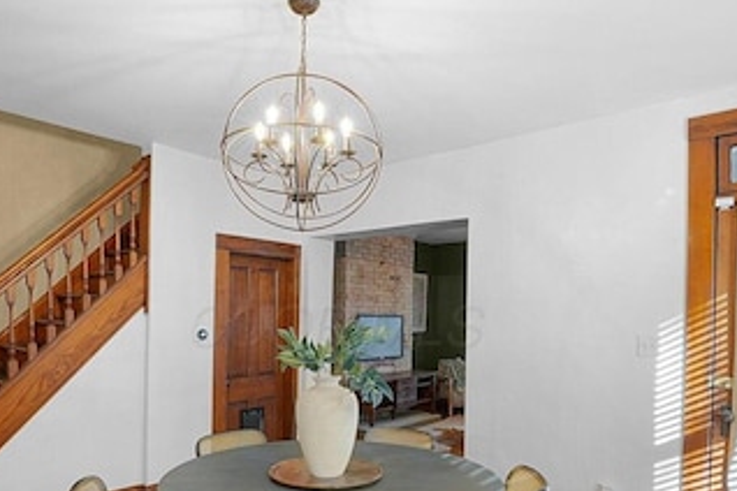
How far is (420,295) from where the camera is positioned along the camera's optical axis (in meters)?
9.26

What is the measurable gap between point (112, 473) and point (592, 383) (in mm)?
3350

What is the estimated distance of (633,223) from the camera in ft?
12.4

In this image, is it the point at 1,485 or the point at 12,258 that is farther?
the point at 12,258

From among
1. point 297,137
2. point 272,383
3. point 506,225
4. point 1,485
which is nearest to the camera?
point 297,137

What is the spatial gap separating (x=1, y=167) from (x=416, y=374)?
5.62 m

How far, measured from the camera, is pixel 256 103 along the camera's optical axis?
375 cm

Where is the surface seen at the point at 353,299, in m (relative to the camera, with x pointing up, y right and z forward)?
(-0.68, -0.19, 7.17)

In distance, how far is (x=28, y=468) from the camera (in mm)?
3583

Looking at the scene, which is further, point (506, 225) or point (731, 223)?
point (506, 225)

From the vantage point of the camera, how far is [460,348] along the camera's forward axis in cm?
942

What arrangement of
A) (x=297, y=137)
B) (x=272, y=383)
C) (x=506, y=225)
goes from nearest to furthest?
(x=297, y=137) < (x=506, y=225) < (x=272, y=383)

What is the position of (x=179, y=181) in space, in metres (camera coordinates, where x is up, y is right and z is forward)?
(0.46, -1.46, 4.68)

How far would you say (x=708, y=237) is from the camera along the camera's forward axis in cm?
350

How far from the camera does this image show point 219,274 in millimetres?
4899

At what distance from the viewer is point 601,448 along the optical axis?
12.1ft

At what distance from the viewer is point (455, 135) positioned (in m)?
4.36

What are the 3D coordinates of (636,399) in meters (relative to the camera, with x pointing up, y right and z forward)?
(-0.94, 1.59, 3.61)

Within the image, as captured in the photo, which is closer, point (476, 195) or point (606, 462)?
point (606, 462)

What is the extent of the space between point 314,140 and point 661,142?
2329mm

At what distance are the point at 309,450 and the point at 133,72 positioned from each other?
225cm

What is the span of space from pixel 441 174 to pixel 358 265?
8.75ft

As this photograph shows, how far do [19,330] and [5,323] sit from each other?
11cm
